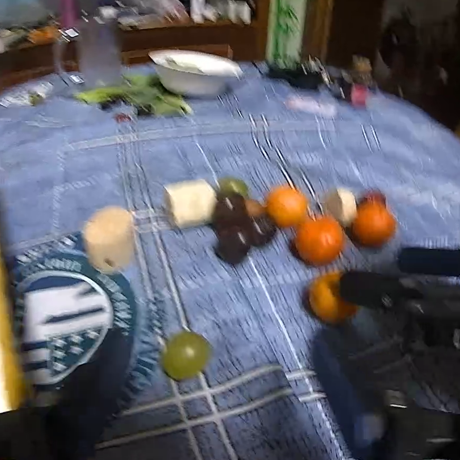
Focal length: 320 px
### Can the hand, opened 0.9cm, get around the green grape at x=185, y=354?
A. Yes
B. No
B. No

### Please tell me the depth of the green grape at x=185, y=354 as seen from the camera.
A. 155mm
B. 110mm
A. 155mm

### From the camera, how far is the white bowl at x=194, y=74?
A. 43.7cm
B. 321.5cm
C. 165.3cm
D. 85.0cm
A. 43.7cm

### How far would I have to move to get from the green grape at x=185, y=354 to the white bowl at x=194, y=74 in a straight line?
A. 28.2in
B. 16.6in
B. 16.6in

